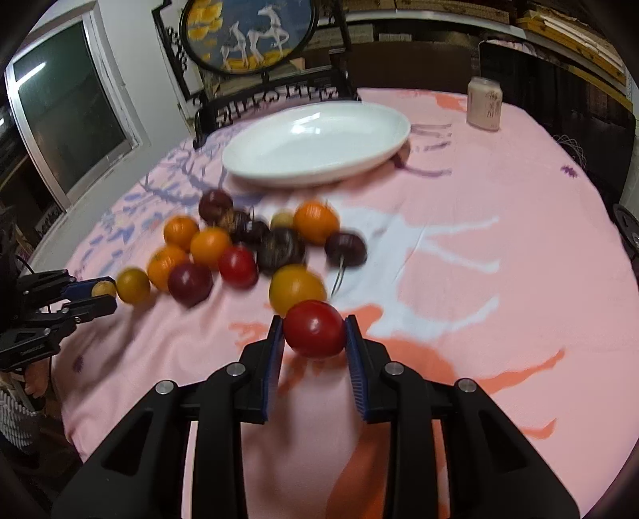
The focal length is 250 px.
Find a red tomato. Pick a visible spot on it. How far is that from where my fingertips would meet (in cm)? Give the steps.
Where the fingertips would meet: pixel (318, 328), depth ≈ 12.9 cm
Red tomato: pixel (314, 328), depth ≈ 10.7 cm
Forward = object depth - fingertip depth = 10.7 - 12.9 = -2.2 cm
Right of the fingertips ≈ -0.2 cm
Down from the fingertips ≈ -0.6 cm
Distance = sqrt(forward^2 + right^2 + down^2) = sqrt((-2.2)^2 + (-0.2)^2 + (-0.6)^2) = 2.3 cm
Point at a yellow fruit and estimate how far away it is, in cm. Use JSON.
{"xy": [294, 288], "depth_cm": 14.4}
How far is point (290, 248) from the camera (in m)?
0.176
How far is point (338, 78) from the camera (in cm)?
44.2
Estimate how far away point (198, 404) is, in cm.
6.4
